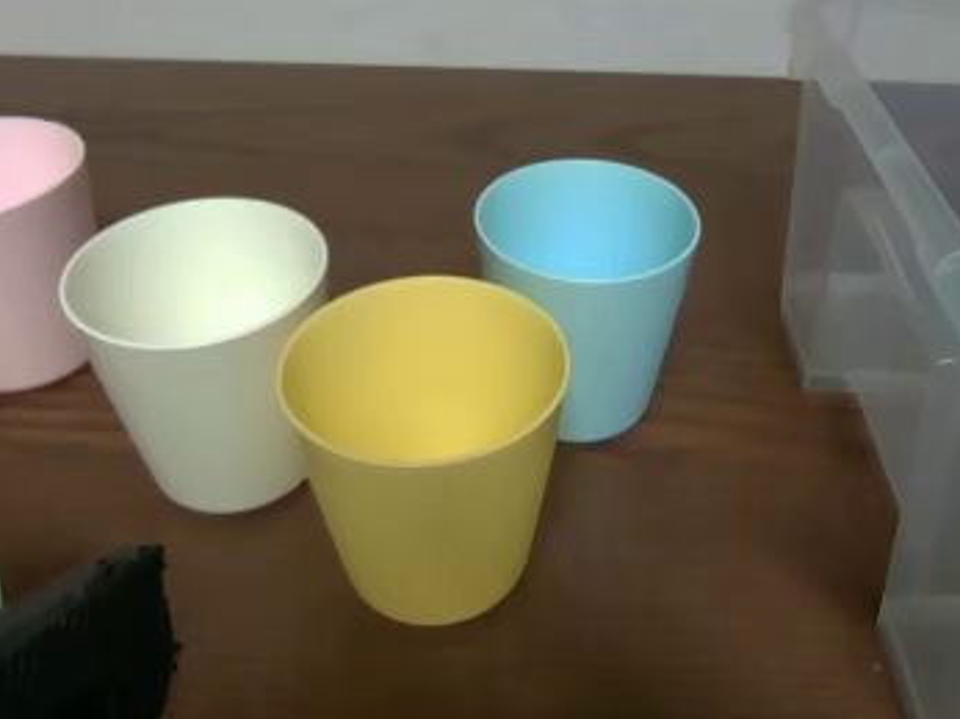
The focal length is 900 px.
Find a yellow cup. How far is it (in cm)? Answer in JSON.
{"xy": [424, 366], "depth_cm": 27.9}
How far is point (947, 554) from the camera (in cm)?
21.5
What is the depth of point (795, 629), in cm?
27.4
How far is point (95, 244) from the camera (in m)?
0.274
